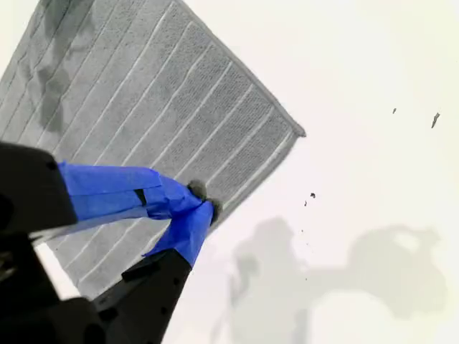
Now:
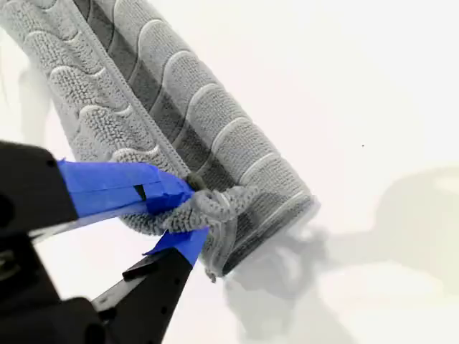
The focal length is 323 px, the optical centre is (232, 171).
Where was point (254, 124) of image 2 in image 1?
hidden
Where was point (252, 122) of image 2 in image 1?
hidden
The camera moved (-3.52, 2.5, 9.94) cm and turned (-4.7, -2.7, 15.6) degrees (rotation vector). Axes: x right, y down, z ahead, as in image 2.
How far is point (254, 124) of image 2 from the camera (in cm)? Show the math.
Same point in image 1: hidden, so can't triangulate
Depth ≈ 17.0 cm
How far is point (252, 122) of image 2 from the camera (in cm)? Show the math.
Same point in image 1: hidden, so can't triangulate
Depth ≈ 16.9 cm
